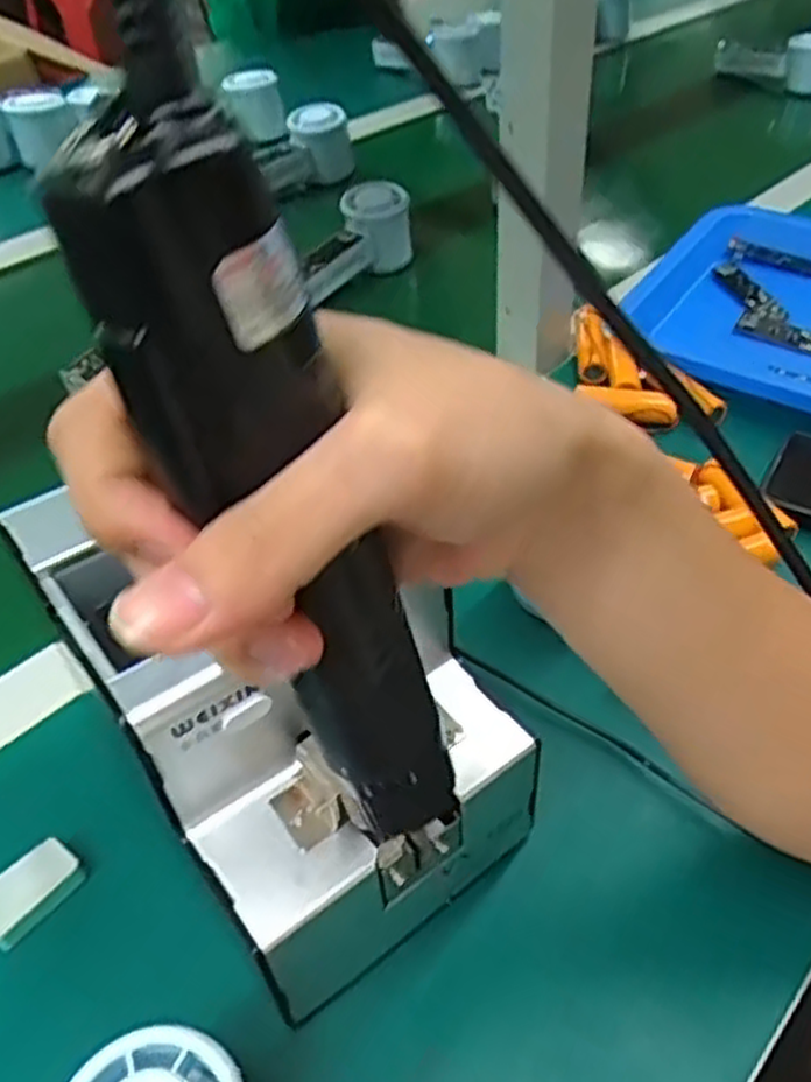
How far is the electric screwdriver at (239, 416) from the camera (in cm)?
20.7
